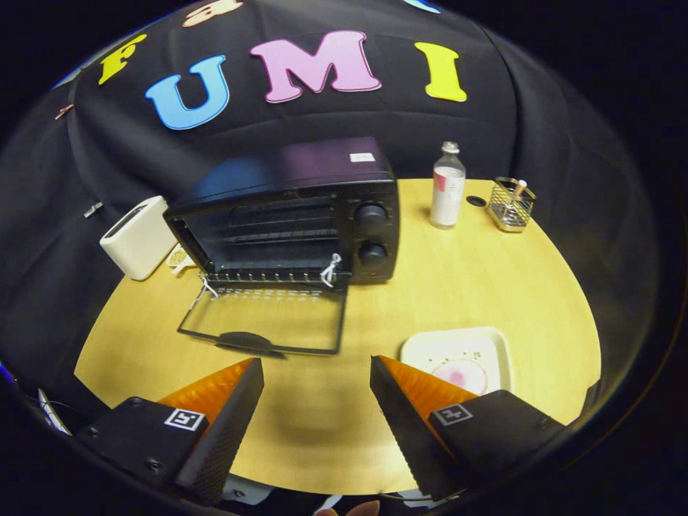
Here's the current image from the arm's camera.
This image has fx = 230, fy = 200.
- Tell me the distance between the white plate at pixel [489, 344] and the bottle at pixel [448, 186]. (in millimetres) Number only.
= 308
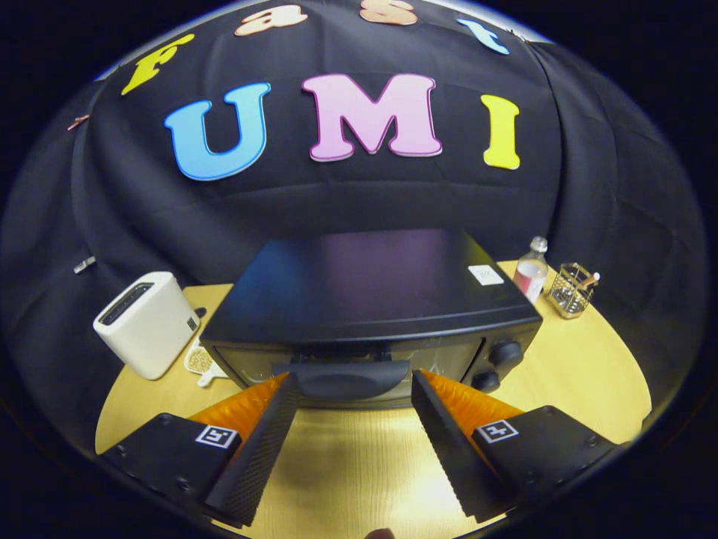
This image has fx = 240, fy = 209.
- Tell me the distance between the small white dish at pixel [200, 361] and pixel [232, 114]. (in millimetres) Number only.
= 723
